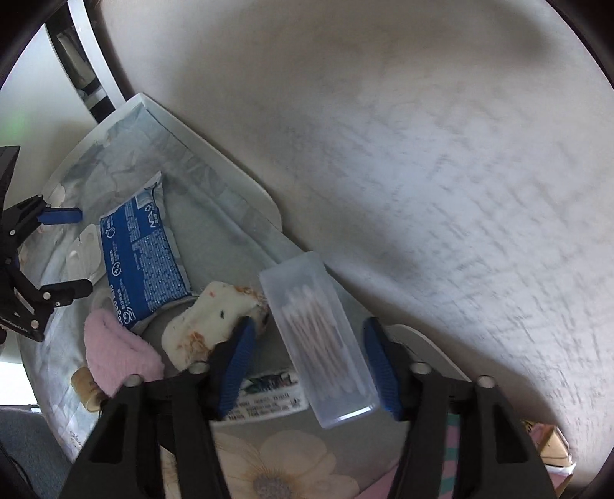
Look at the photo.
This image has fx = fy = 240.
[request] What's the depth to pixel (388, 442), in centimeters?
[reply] Approx. 14.1 centimeters.
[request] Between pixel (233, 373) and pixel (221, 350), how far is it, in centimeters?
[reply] Approx. 1.2 centimeters.
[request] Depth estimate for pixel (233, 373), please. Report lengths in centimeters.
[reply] Approx. 8.3 centimeters.
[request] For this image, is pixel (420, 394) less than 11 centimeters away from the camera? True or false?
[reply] True.
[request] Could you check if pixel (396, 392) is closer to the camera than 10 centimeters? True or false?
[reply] True.
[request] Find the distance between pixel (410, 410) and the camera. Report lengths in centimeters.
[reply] Approx. 6.1 centimeters.
